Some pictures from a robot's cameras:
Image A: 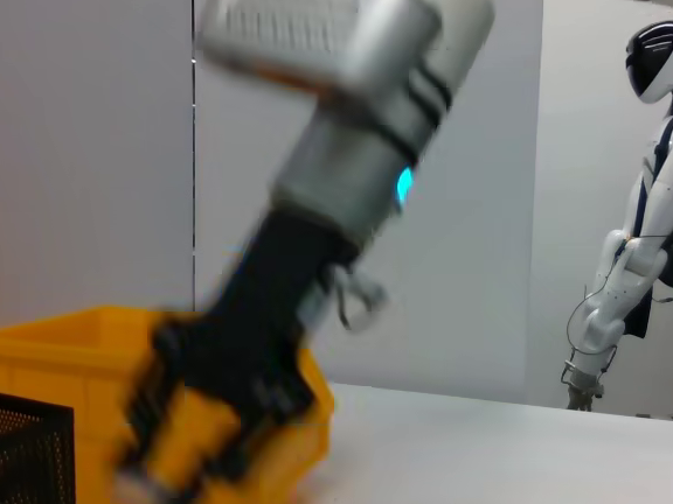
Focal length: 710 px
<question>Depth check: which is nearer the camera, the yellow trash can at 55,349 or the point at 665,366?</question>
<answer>the yellow trash can at 55,349</answer>
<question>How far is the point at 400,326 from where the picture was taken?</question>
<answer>828 mm</answer>
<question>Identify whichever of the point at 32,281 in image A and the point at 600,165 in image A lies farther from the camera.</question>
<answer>the point at 600,165 in image A</answer>
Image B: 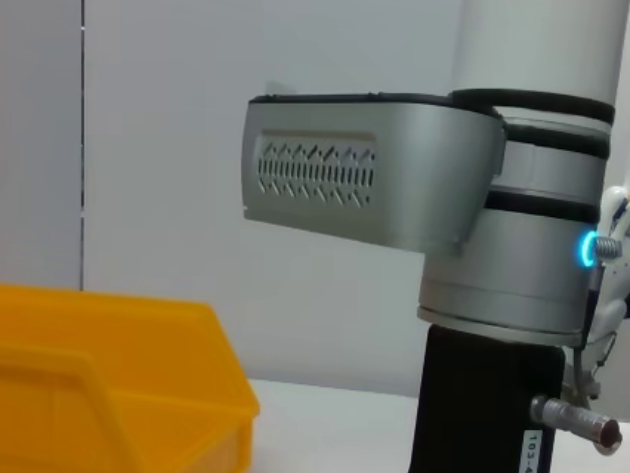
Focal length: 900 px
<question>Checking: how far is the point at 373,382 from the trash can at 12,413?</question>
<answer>444 mm</answer>
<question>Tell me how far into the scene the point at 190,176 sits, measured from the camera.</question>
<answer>858 mm</answer>
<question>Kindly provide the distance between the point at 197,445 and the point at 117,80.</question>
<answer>483 mm</answer>
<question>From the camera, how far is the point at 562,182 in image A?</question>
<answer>2122 mm</answer>
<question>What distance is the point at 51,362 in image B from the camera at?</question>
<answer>429 mm</answer>
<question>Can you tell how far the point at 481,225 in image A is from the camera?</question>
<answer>797 mm</answer>
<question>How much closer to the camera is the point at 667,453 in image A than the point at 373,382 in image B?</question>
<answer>194 mm</answer>
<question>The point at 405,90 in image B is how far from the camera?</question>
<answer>815 mm</answer>
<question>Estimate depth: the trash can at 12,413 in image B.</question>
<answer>444 mm</answer>
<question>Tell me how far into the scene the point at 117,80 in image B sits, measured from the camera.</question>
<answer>861 mm</answer>
